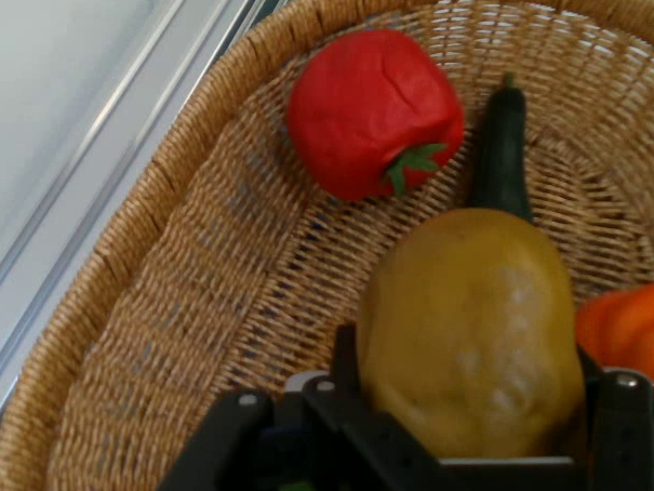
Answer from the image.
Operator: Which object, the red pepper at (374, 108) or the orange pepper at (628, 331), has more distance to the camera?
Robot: The red pepper
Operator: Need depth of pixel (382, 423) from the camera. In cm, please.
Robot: About 11.4 cm
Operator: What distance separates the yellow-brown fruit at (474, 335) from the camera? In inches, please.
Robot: About 5.4 in
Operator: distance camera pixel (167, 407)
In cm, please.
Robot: About 28.3 cm
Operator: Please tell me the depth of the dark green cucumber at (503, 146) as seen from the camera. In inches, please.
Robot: About 12.0 in
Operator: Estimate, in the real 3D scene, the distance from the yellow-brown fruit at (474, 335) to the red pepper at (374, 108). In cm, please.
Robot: About 15.3 cm
